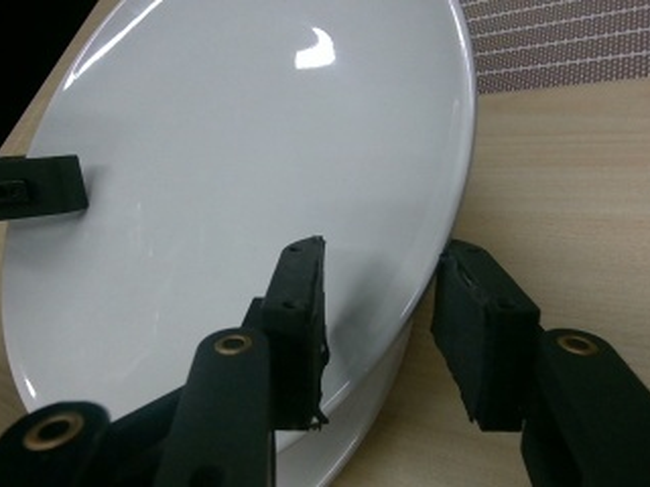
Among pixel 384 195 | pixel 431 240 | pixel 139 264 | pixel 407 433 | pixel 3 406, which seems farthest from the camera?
pixel 3 406

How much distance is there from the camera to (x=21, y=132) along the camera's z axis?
461 millimetres

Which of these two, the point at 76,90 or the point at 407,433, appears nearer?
the point at 407,433

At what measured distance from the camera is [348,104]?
5.26 inches

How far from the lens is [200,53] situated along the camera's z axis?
18.1cm

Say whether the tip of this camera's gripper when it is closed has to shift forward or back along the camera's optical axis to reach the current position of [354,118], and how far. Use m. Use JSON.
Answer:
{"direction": "forward", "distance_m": 0.019}

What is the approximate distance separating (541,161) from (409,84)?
0.084 metres

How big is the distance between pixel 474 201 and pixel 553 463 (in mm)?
126

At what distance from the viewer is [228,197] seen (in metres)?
0.164

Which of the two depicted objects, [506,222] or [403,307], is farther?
[506,222]

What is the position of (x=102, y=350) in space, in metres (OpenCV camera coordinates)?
(-0.079, 0.038, 0.160)

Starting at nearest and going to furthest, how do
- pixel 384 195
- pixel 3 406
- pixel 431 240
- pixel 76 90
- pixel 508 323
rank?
pixel 508 323
pixel 431 240
pixel 384 195
pixel 76 90
pixel 3 406

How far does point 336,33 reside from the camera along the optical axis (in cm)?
14.3

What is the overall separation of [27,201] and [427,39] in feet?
0.535

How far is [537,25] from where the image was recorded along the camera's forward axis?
0.653 feet

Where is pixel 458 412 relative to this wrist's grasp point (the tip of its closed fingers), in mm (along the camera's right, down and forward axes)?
(31, 50, 32)

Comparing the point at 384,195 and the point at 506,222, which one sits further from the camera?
the point at 506,222

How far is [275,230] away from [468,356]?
0.083 metres

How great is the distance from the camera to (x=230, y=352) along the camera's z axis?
0.222 feet

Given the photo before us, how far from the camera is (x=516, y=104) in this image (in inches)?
7.30

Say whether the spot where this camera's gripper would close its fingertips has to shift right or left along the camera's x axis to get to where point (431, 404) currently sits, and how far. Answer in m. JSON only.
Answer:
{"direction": "right", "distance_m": 0.023}

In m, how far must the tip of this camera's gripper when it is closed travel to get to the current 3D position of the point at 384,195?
0.019

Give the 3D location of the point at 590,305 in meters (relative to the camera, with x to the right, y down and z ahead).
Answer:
(0.086, 0.020, 0.139)

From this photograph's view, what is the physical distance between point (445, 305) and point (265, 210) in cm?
8.2

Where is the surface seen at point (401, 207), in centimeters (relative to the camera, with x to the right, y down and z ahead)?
(1.8, -0.9, 10.6)

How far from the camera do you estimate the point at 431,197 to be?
9.6 centimetres

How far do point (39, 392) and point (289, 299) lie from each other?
0.424ft
